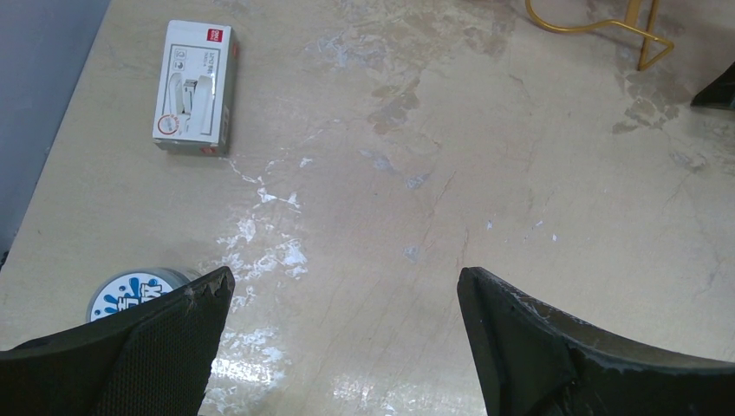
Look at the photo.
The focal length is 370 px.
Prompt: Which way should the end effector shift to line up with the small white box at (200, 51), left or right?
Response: Left

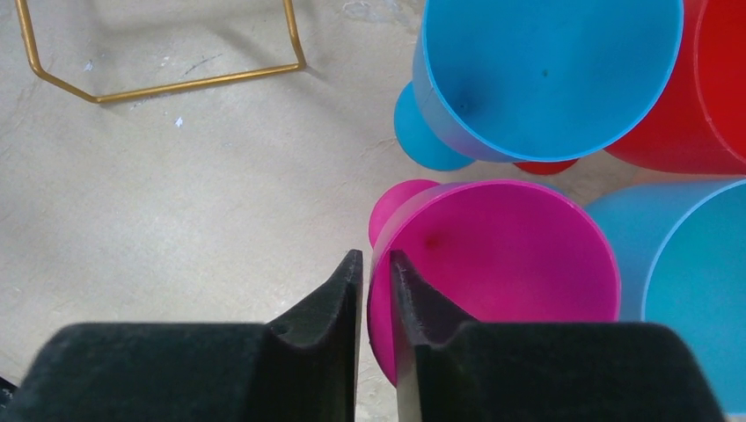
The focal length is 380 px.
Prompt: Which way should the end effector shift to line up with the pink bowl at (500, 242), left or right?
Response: Right

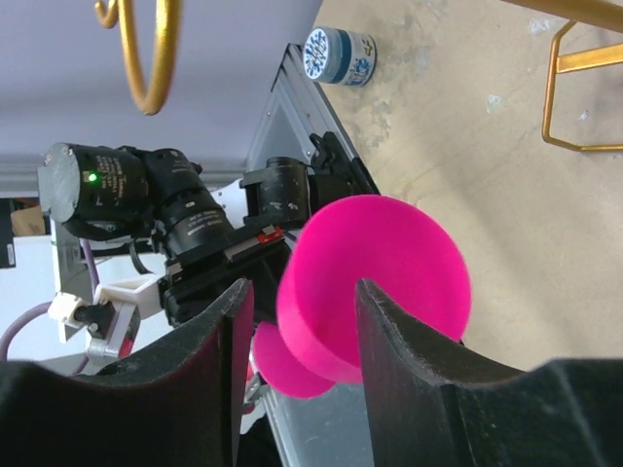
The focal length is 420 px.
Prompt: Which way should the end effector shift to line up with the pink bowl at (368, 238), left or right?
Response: Right

